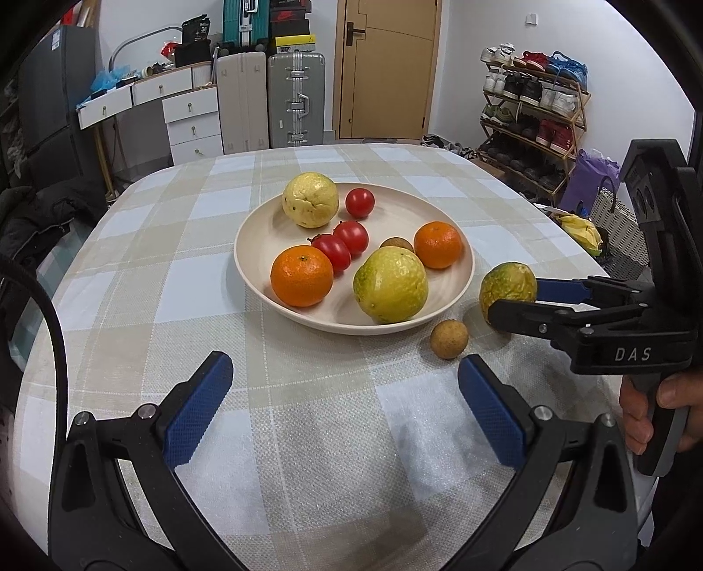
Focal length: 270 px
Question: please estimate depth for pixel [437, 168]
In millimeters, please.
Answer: 500 millimeters

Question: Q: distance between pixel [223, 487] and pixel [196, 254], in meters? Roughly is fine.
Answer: 0.23 meters

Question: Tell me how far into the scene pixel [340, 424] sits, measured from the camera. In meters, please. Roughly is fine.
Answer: 0.15 meters

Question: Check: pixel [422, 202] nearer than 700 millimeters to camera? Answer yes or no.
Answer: yes

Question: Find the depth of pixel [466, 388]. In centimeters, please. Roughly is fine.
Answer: 10 centimeters

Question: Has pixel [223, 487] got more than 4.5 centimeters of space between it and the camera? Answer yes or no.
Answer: yes

